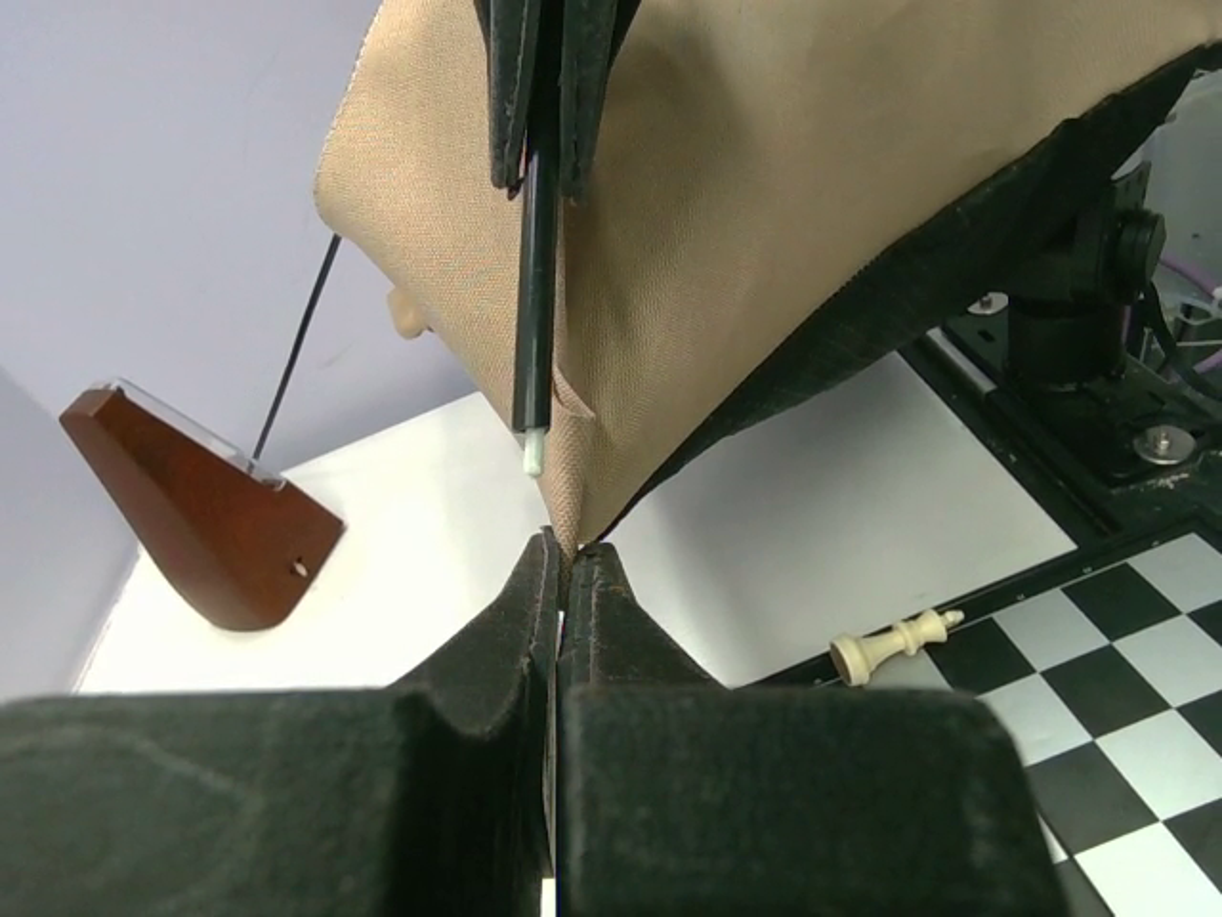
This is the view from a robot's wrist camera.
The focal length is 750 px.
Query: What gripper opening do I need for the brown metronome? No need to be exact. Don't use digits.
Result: ten centimetres
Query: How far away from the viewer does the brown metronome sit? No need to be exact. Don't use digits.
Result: fifty-five centimetres
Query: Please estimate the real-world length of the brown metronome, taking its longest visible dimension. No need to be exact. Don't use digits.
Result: twenty centimetres
